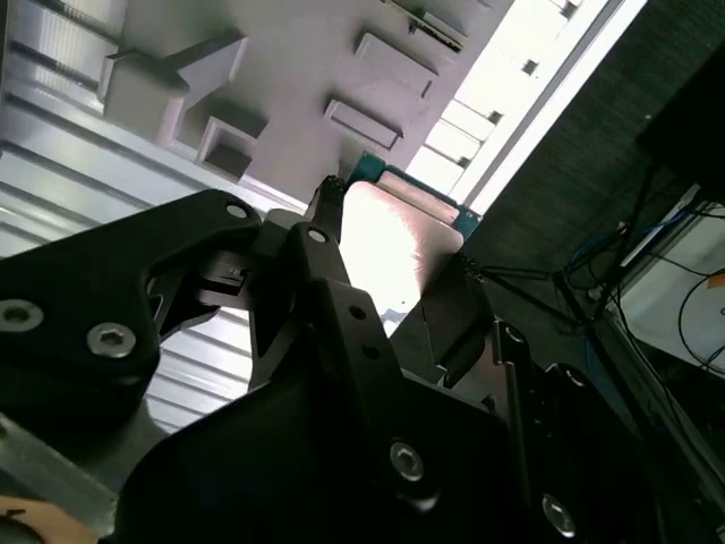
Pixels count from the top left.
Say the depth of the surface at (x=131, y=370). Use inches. 2.4 inches, roughly.
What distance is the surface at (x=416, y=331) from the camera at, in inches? About 59.9 inches from the camera.
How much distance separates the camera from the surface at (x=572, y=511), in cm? That's 6.8 centimeters.
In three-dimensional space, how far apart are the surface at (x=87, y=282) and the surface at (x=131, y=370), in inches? Approximately 0.7 inches.
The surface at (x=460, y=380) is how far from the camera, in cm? Close to 12.0 centimeters.
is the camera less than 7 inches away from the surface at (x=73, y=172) no
